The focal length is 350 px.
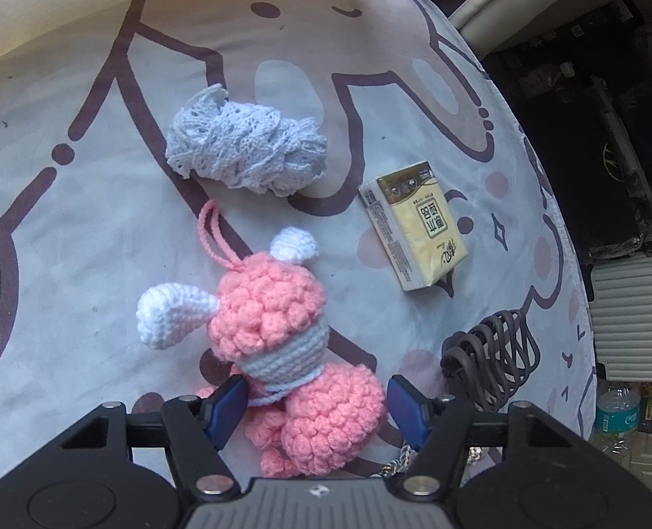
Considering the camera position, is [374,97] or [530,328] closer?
[374,97]

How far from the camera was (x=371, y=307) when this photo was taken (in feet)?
0.70

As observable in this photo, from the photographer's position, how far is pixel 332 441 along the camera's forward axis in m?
0.14

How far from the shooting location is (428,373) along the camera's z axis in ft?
0.76

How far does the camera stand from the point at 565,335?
361mm

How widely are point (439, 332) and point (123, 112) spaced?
0.826 feet

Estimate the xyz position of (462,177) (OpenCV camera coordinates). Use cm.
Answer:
(11.9, -7.9, 28.6)

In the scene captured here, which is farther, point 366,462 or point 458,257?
point 458,257

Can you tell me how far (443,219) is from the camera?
0.22 metres

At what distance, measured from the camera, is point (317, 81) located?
0.23 metres

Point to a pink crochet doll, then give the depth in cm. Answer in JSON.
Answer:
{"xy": [271, 316], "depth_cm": 13.3}

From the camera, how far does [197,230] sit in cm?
17.1

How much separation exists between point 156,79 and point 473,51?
0.39 m

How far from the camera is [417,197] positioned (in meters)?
0.21

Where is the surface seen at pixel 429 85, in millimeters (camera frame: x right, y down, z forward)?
(98, -173, 292)

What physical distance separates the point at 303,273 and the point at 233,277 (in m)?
0.03

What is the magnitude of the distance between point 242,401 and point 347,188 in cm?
14.4

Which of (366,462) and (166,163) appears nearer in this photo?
(166,163)
